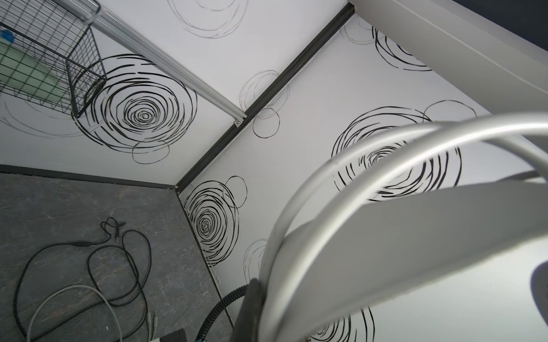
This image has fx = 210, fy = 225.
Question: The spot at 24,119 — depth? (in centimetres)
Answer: 45.4 centimetres.

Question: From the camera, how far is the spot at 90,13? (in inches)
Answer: 14.3 inches.

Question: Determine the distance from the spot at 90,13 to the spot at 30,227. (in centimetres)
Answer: 43.6 centimetres.

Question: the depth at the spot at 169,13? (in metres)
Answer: 0.460 metres.

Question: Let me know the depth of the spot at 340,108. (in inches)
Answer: 28.2 inches.

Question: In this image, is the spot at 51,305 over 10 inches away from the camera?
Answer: Yes.

